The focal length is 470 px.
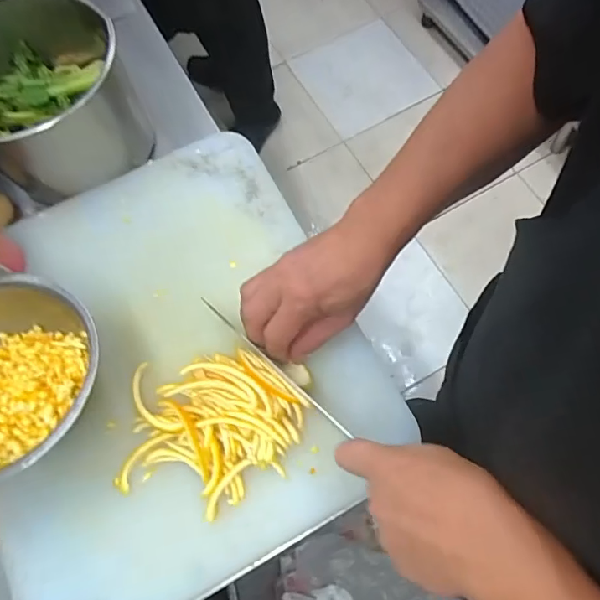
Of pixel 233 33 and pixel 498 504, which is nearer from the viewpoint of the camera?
pixel 498 504

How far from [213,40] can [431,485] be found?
146.1cm

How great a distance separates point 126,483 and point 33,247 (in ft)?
0.827

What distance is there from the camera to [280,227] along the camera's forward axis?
470 millimetres

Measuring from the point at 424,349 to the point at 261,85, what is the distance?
94.3 cm

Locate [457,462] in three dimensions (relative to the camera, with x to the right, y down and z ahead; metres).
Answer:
(0.098, 0.100, 0.271)

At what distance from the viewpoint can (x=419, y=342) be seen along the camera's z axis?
4.287 ft

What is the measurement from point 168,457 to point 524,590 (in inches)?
11.37

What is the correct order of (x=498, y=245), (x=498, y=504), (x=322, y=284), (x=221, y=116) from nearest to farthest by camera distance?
(x=498, y=504)
(x=322, y=284)
(x=498, y=245)
(x=221, y=116)

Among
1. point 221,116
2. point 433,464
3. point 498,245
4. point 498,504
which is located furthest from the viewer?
point 221,116

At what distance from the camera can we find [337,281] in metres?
0.359

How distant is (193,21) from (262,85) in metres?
0.242

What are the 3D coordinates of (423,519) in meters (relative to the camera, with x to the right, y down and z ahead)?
(0.072, 0.128, 0.256)

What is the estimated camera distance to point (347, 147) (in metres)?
1.615

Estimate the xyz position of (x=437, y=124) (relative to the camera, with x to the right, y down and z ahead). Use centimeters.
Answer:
(10.5, -13.0, 35.2)

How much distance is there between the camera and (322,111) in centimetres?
168.3

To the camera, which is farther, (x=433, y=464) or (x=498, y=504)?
(x=433, y=464)

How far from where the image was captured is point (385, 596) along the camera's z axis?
2.456 ft

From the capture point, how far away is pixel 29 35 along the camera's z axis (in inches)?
21.13

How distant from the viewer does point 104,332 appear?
1.521 feet

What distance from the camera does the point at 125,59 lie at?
0.640m

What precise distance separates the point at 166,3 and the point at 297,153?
522 mm
